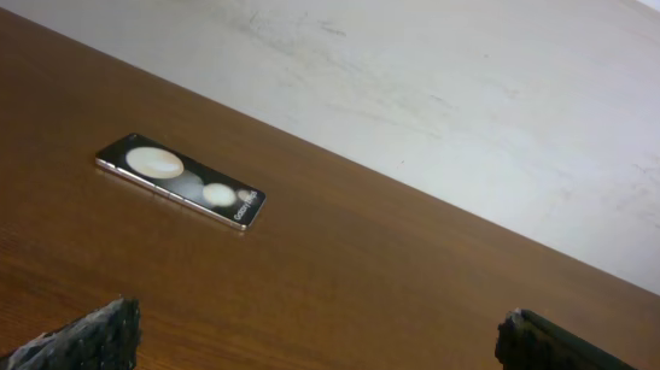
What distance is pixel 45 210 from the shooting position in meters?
0.30

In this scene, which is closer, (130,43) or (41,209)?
(41,209)

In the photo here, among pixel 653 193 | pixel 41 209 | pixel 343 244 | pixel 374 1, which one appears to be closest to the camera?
pixel 41 209

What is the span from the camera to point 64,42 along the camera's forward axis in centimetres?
55.6

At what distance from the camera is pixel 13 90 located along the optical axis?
414 mm

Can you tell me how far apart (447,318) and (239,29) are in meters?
0.47

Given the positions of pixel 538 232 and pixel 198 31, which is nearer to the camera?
pixel 198 31

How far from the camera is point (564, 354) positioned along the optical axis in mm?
75

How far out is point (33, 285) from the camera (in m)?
0.25

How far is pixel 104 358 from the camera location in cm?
8.0

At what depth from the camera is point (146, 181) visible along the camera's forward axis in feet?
1.24

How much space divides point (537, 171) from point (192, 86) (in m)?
0.56

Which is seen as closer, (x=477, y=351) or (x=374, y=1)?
(x=477, y=351)

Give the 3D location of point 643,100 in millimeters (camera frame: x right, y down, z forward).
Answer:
(450, -121, 560)

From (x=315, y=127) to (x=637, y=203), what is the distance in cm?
53.6

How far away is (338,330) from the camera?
329mm

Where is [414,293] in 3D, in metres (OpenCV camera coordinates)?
(0.090, 0.116, 0.417)

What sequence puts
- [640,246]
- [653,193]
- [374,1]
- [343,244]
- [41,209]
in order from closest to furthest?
[41,209], [343,244], [374,1], [653,193], [640,246]

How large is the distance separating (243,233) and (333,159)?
260 millimetres

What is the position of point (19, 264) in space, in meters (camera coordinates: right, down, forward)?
(-0.209, 0.054, 0.260)

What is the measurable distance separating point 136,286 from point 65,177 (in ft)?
0.45

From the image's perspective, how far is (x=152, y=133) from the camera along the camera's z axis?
46.2 cm

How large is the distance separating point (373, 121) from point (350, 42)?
12.0 centimetres
